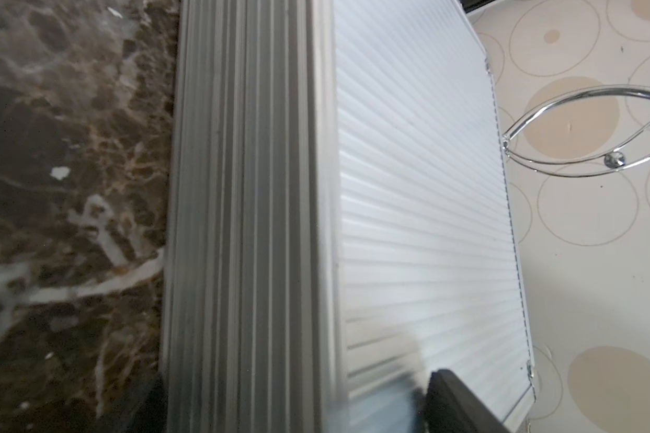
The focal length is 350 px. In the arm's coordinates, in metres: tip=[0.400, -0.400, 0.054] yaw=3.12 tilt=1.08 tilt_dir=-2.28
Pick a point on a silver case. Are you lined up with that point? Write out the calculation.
Silver case: pixel (408, 150)
Spot straight below the gripper: (292, 390)
Offset right in the picture ≈ 0.026 m
Offset up in the picture ≈ 0.066 m
Picture right, in the arm's axes = (cos(yaw), sin(yaw)) = (cos(3.12), sin(3.12)) = (-1.000, 0.022)
Picture up, in the arm's axes = (-sin(yaw), cos(yaw)) = (-0.022, -1.000)
Move = offset right · picture right + offset up · picture up = 0.026 · (-1.000, 0.022) + 0.066 · (-0.022, -1.000) = (-0.027, -0.065) m
Target = tip + move = (0.400, -0.400) + (-0.027, -0.065) = (0.373, -0.465) m
Length of the move = √((-0.027)² + (-0.065)²) = 0.070 m
Lined up (within 0.02 m)? 0.070 ≥ 0.02, so no
